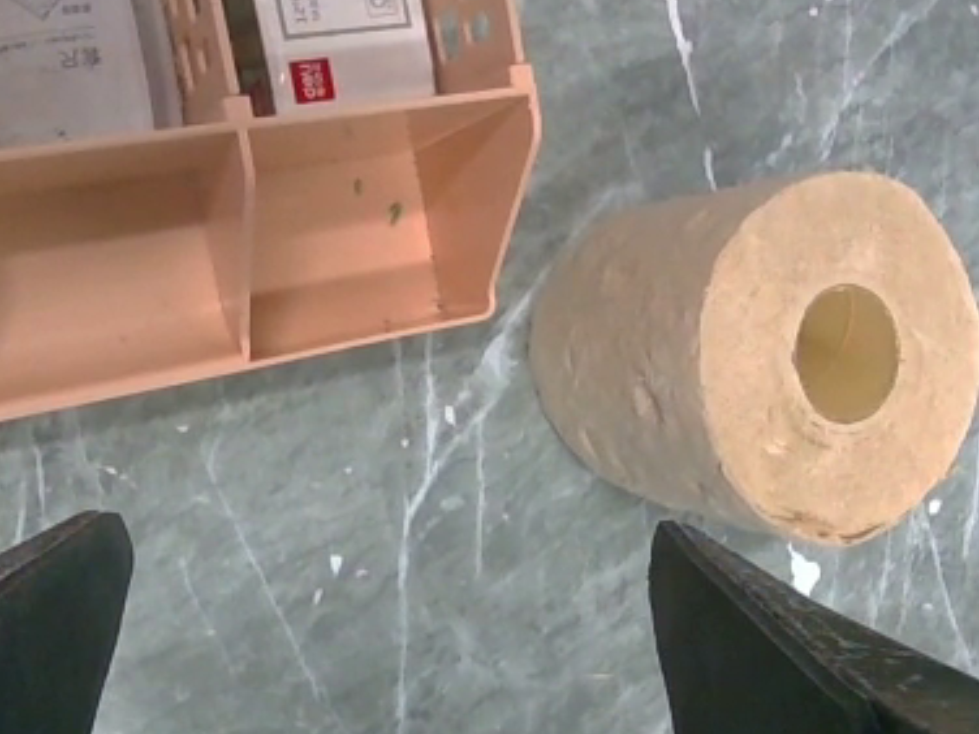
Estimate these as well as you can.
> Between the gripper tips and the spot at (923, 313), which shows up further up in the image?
The spot at (923, 313).
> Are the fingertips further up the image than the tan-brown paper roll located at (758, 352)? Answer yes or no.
No.
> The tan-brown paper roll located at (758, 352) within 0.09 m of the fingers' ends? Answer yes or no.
No.
